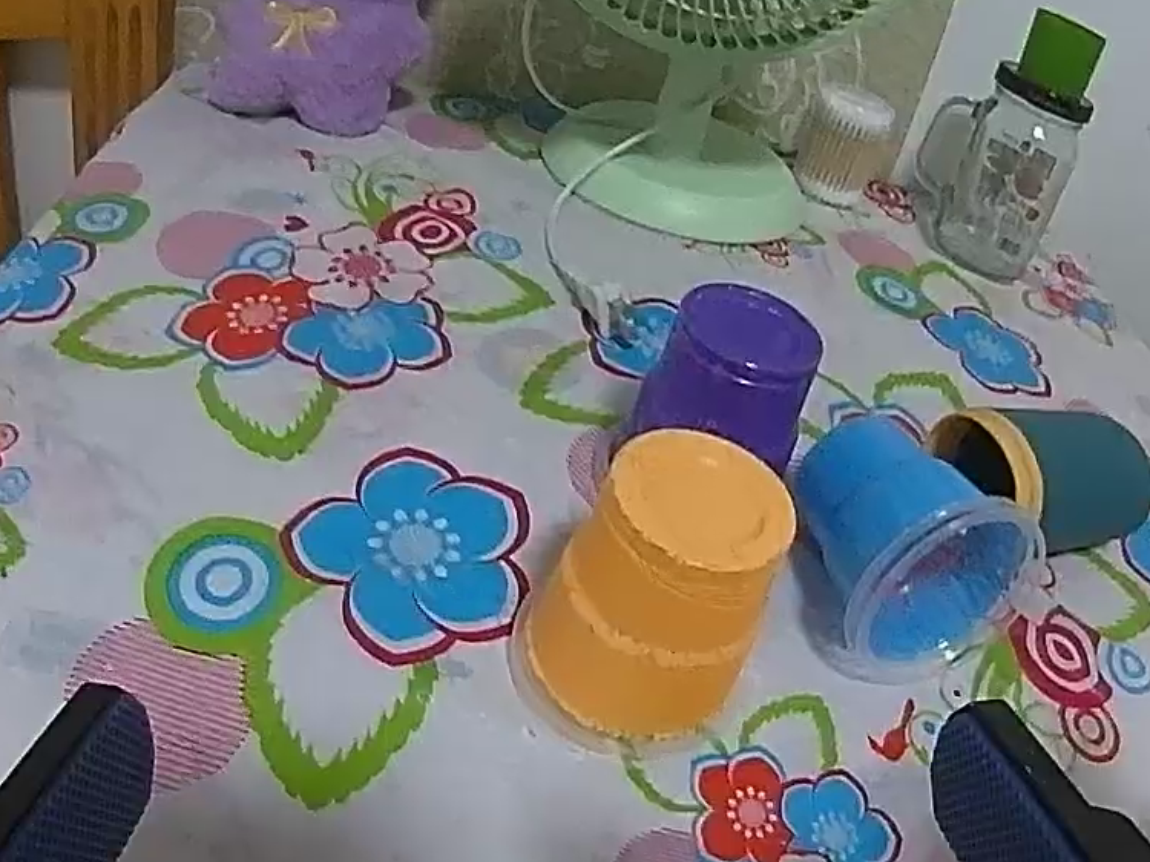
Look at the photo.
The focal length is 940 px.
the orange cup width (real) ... 57 mm
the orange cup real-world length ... 92 mm
